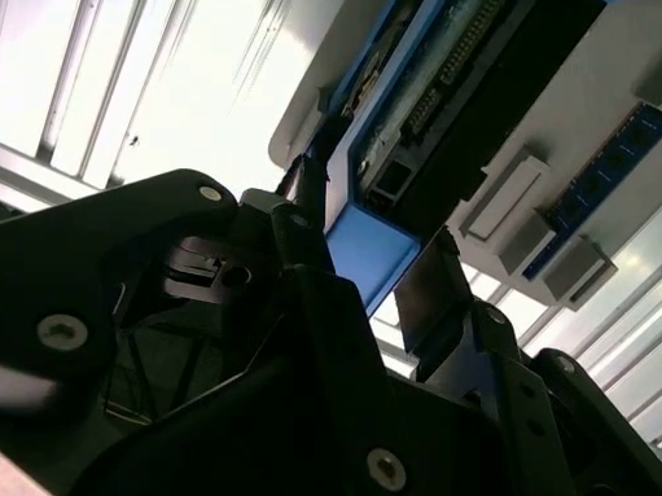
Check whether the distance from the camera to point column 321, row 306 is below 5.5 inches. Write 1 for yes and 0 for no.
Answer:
1
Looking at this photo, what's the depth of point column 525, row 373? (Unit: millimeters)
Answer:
97 millimeters
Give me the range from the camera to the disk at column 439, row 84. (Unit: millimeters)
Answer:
114 millimeters
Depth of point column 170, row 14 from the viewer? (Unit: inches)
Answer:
9.8 inches
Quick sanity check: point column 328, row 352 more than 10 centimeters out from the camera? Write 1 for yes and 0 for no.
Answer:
0
